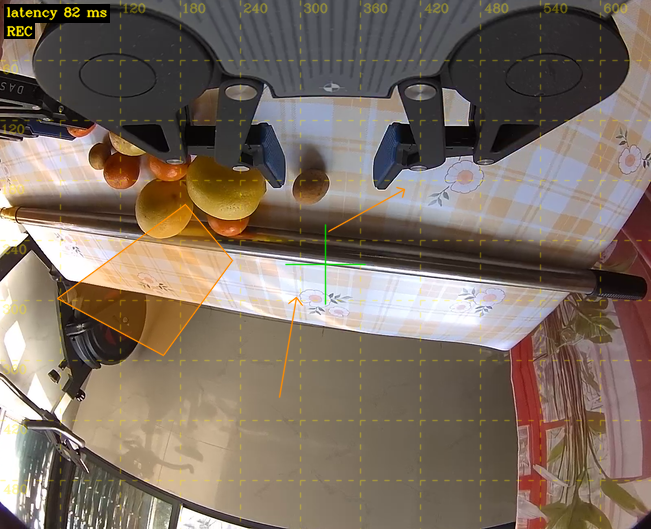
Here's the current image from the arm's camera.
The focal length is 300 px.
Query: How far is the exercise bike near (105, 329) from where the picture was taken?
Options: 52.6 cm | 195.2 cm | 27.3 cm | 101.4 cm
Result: 101.4 cm
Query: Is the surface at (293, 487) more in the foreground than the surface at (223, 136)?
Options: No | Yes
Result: No
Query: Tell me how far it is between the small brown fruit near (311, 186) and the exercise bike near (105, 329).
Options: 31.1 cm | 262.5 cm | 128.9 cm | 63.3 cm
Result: 128.9 cm
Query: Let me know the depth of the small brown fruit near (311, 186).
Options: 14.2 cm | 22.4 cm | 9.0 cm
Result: 22.4 cm
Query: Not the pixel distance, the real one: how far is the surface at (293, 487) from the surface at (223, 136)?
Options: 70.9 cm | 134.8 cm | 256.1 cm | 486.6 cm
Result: 134.8 cm
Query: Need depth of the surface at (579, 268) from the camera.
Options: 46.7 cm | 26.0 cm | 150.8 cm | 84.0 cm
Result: 26.0 cm
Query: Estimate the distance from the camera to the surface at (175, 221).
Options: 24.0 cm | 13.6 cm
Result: 24.0 cm
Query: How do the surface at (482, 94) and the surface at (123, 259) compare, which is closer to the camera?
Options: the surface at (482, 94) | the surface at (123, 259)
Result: the surface at (482, 94)
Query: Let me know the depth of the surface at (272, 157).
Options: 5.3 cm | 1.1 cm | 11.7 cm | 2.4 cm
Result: 11.7 cm
